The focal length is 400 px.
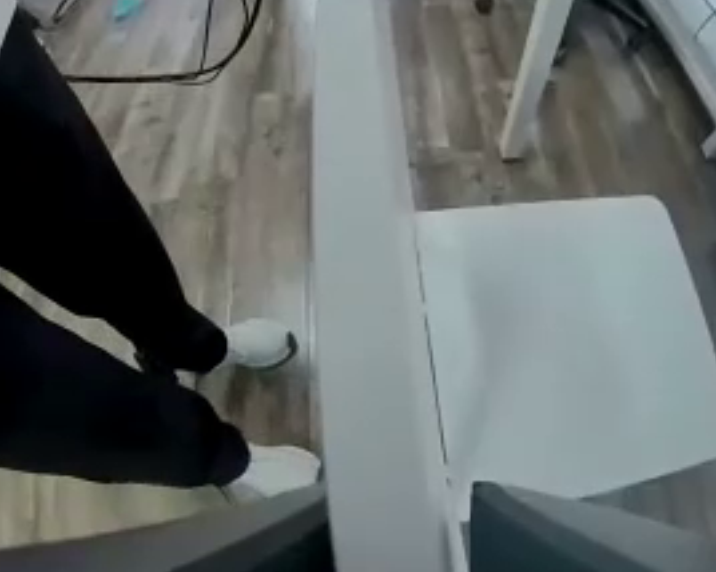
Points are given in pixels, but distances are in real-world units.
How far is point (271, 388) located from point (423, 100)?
0.939 m

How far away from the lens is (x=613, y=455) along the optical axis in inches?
16.06

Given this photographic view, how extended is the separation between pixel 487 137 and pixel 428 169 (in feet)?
0.701

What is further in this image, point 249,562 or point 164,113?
point 164,113

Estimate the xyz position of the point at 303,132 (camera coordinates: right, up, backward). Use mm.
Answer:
(-172, 459, -1183)

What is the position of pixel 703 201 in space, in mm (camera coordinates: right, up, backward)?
(1034, 266, -938)

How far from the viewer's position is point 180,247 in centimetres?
110.0

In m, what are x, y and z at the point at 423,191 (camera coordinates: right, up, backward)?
(0.172, 0.257, -1.059)

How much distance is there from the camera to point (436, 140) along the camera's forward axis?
1.115 metres

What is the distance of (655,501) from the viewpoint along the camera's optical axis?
0.704 meters

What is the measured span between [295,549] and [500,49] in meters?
1.542

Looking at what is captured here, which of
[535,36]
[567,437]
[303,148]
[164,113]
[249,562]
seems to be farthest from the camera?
[164,113]

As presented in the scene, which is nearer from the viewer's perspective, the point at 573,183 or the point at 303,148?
the point at 573,183

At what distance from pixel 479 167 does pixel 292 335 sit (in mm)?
674

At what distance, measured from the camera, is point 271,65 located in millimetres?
1319

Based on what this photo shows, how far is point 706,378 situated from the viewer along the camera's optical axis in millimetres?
411

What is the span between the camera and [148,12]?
159.9 cm

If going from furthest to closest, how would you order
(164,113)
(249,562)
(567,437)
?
(164,113) → (567,437) → (249,562)

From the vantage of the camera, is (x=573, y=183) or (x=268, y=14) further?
(x=268, y=14)

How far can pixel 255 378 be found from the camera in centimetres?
94.5

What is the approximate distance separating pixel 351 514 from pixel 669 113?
1.578m

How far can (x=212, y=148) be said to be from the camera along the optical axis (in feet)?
3.969

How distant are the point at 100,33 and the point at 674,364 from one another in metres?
2.389
